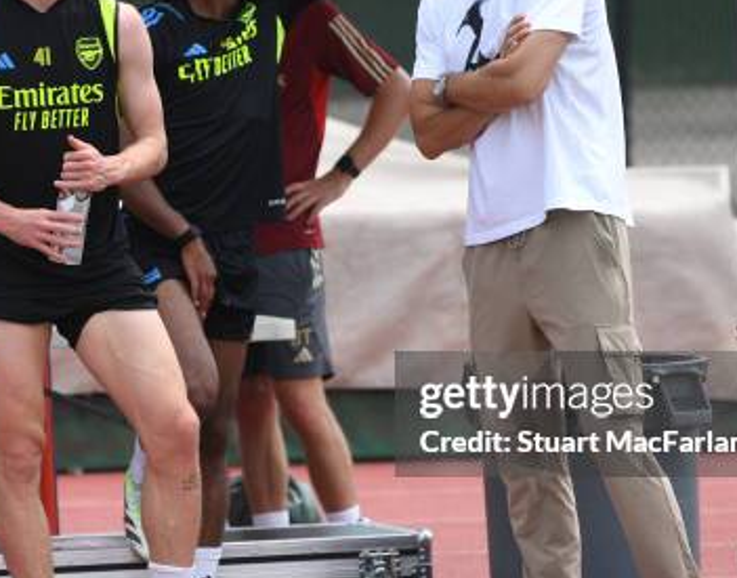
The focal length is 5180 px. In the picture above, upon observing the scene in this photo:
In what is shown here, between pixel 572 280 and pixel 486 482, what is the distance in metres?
1.50

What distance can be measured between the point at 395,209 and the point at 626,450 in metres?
11.1

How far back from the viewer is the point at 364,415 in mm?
25447

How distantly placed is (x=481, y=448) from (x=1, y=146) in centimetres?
188

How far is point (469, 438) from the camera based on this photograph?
1554 centimetres

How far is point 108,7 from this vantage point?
47.7ft

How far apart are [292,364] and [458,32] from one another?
11.0 feet

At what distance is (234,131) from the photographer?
623 inches

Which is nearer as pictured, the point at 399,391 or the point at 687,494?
the point at 687,494

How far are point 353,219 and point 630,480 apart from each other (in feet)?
35.9

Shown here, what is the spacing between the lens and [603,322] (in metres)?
14.1

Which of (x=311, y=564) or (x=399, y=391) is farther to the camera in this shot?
(x=399, y=391)

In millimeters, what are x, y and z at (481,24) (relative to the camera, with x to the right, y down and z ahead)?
(318, -743, 14549)

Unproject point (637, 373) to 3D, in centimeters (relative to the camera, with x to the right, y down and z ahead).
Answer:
(73, 23, 1417)

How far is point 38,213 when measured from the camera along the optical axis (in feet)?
45.9

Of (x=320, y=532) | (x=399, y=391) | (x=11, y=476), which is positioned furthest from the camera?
(x=399, y=391)

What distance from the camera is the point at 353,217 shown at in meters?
25.0

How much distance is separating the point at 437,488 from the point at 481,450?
29.5 ft

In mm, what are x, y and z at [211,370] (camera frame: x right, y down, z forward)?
(-462, 240, 15208)

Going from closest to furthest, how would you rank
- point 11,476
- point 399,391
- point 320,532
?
point 11,476
point 320,532
point 399,391

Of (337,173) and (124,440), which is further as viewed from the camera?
(124,440)

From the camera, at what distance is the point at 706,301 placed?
25190 millimetres

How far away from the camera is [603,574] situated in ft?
50.2
